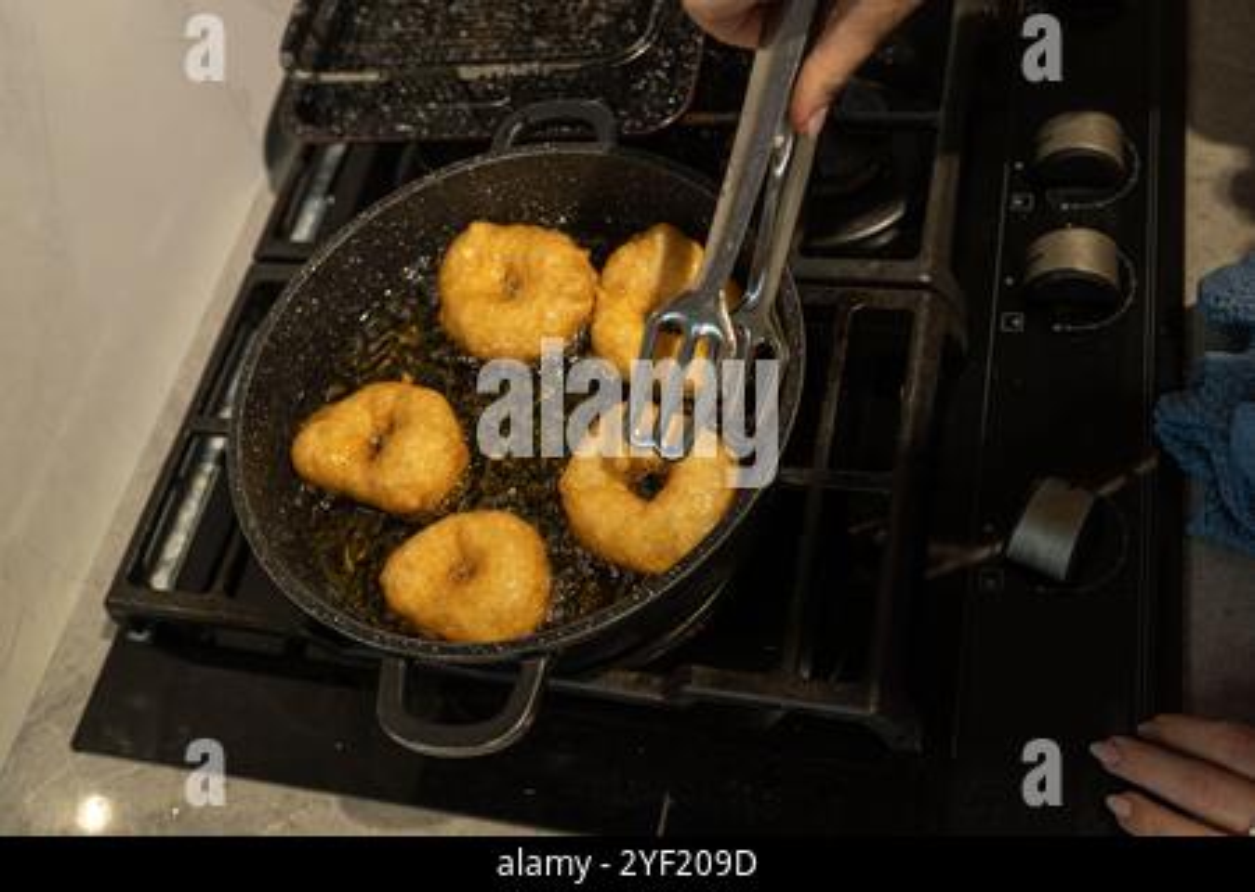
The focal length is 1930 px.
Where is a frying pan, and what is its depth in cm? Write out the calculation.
Pixel: (341, 308)
Opposite edges: (397, 737), (531, 107)
Span in pixels = sqrt((531 - 397)^2 + (737 - 107)^2) = 644 px
Actual span: about 34.6 cm
Distance = focal length * actual span / span in pixels = 1930 * 34.6 / 644 = 103.7 cm
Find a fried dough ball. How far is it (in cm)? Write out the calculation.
Pixel: (386, 450)
Opposite edges: (294, 444), (469, 452)
Span in pixels = sqrt((469 - 294)^2 + (452 - 444)^2) = 175 px
Actual span: about 9.2 cm
Distance = focal length * actual span / span in pixels = 1930 * 9.2 / 175 = 101.5 cm
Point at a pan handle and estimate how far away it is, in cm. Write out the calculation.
Pixel: (458, 734)
Opposite edges: (380, 720), (536, 709)
Span in pixels = sqrt((536 - 380)^2 + (720 - 709)^2) = 156 px
Actual span: about 7.1 cm
Distance = focal length * actual span / span in pixels = 1930 * 7.1 / 156 = 87.8 cm
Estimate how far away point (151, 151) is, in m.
1.12
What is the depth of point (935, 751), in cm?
93.9
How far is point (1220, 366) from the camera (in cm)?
92.4
